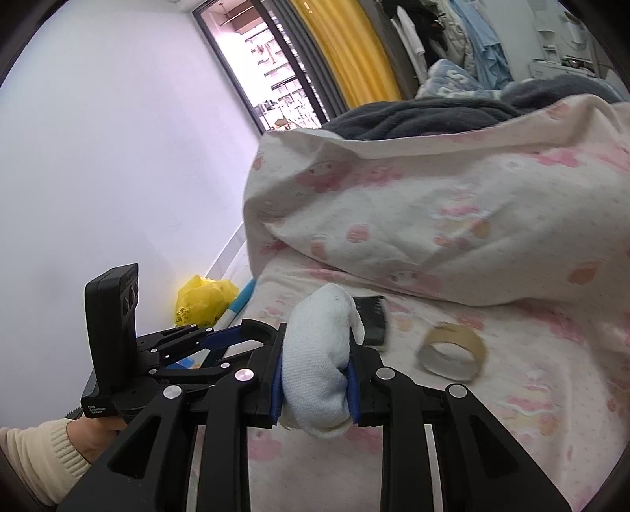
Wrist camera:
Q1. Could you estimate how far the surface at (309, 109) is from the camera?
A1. about 263.4cm

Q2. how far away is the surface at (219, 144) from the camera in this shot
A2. about 156.2cm

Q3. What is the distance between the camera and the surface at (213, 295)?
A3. about 104.7cm

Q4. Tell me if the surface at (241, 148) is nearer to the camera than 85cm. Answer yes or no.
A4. no

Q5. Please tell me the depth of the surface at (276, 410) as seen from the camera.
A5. about 6.7cm

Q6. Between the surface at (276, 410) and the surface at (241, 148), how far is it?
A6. about 211.2cm

